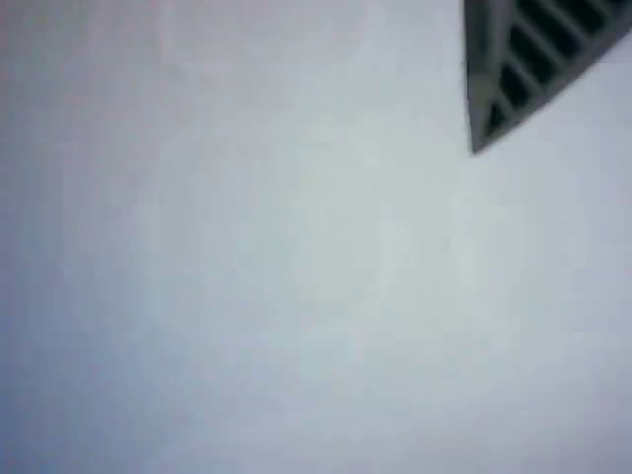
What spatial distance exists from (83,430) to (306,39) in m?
0.250

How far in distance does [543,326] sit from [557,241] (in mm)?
47

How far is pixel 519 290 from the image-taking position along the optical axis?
0.230 m

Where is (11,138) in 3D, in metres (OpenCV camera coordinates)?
(-0.143, -0.046, 0.210)

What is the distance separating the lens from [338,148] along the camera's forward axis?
0.209m

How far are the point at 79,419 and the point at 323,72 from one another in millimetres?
237

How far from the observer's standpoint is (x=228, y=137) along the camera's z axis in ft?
0.686

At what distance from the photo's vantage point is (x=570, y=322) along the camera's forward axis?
0.235 m

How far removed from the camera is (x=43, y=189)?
0.715ft

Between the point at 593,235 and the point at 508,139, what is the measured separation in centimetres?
6.7

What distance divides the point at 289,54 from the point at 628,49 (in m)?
0.149

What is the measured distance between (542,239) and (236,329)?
6.44 inches

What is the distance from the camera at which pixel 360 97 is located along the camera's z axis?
0.202 m

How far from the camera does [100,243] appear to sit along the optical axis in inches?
8.94

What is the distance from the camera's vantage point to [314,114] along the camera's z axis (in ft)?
0.672

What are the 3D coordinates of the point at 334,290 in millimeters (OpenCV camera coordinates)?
(10, 28, 233)

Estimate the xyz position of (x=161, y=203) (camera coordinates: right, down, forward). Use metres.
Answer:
(-0.076, -0.016, 0.220)

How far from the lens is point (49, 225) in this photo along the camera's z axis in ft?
0.735
